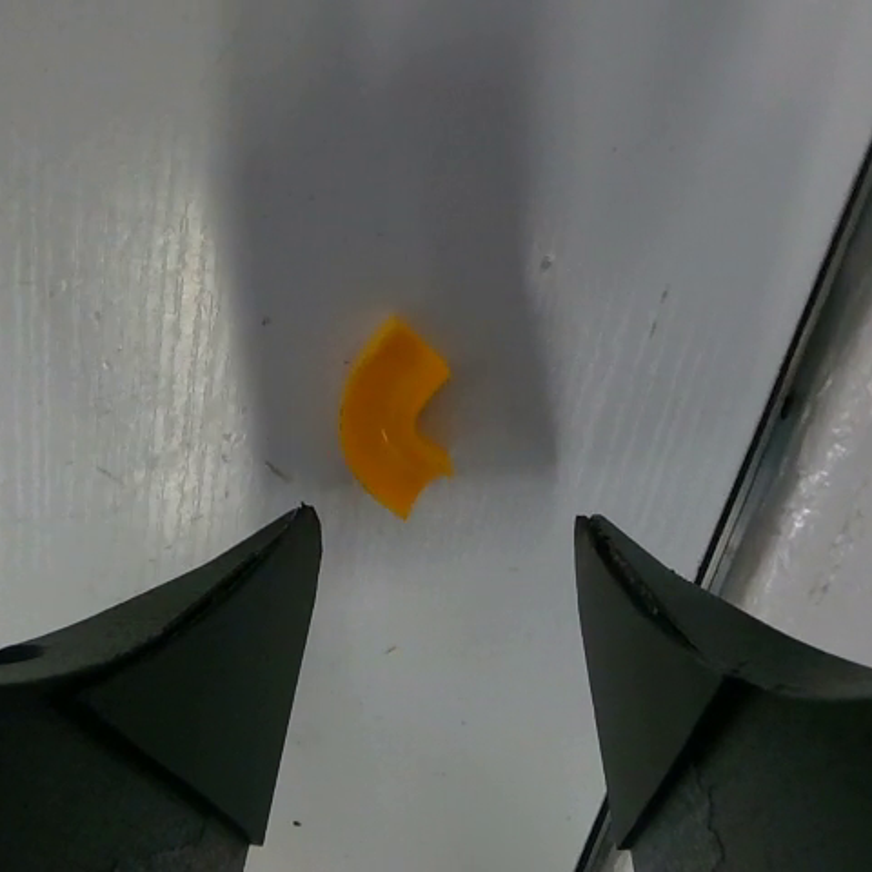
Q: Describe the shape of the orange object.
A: It is a curved, C-like arc.
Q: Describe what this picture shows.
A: A small curved orange piece lies on a scuffed whitish surface, with two dark gripper fingers reaching in from the bottom corners.
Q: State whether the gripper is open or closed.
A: The gripper is open.
Q: How far away from the fingertips is the curved orange lego near [393, 415]? Tell me briefly.
A: About 26 mm.
